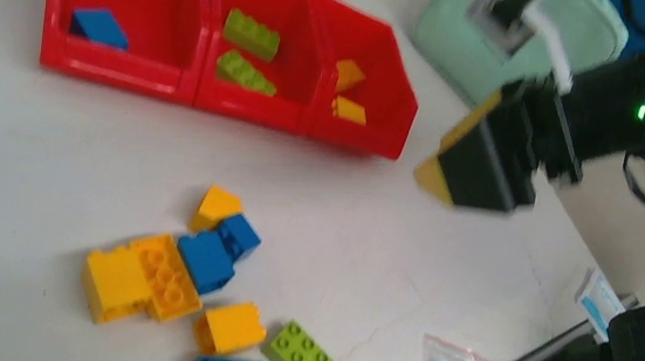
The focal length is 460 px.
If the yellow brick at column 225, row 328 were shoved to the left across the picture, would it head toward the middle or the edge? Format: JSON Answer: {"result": "the edge"}
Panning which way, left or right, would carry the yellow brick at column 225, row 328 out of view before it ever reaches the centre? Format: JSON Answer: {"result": "right"}
